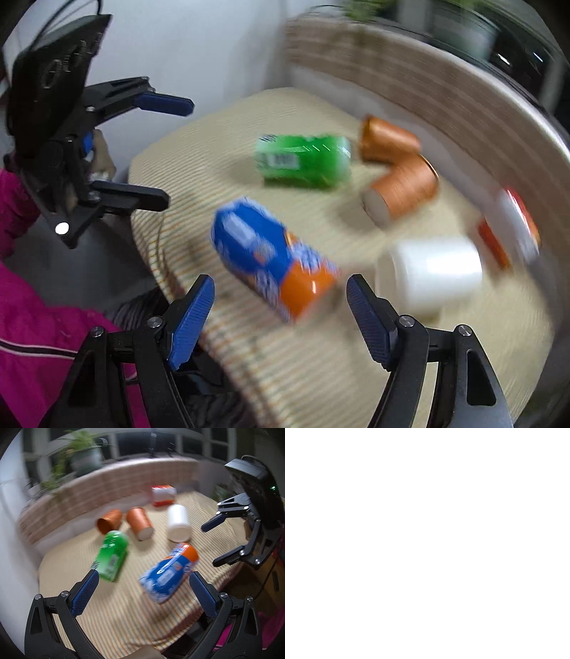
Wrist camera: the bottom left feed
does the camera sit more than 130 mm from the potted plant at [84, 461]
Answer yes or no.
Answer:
Yes.
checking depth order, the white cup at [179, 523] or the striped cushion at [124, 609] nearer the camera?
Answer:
striped cushion
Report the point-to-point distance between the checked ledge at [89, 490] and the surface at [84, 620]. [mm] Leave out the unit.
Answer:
389
